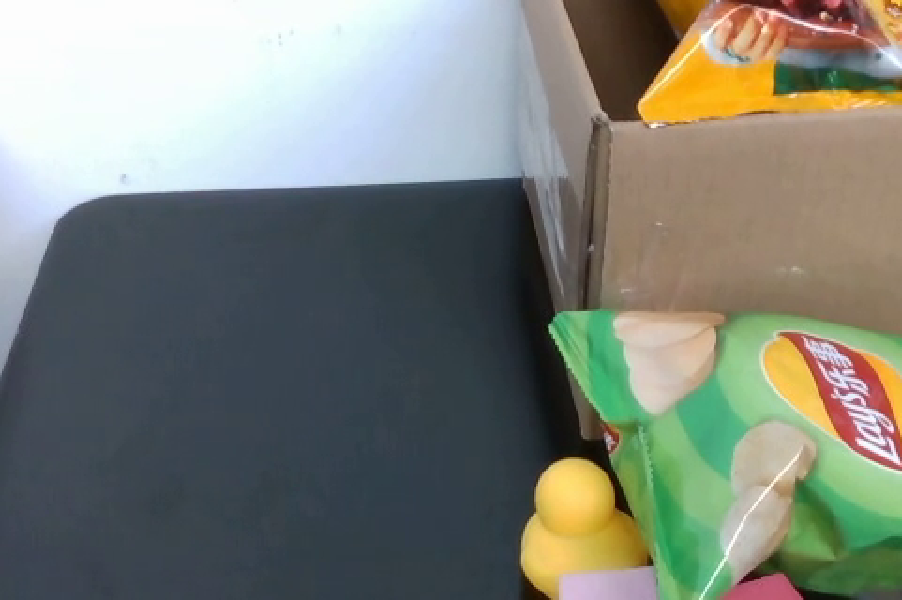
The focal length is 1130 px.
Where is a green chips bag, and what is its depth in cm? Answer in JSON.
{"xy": [846, 460], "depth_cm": 35.6}
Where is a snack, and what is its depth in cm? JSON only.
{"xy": [797, 12], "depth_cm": 38.7}
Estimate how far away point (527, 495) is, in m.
0.46
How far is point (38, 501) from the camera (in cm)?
45.8
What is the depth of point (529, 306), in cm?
55.8
